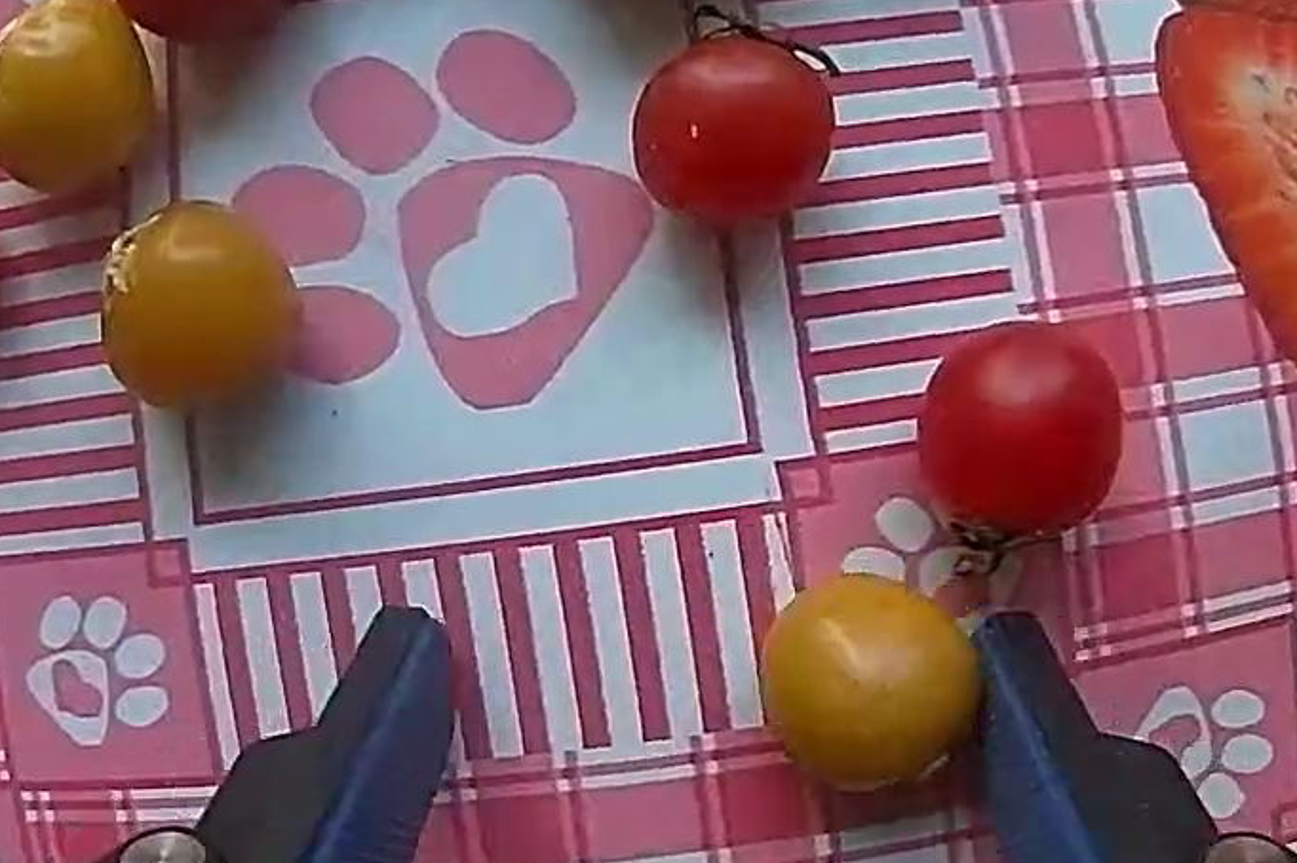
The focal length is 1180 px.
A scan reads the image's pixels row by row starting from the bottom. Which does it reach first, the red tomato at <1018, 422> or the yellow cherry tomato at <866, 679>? the yellow cherry tomato
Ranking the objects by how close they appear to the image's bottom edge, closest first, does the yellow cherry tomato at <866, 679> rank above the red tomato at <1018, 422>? yes
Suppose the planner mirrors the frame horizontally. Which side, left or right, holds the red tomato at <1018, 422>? left
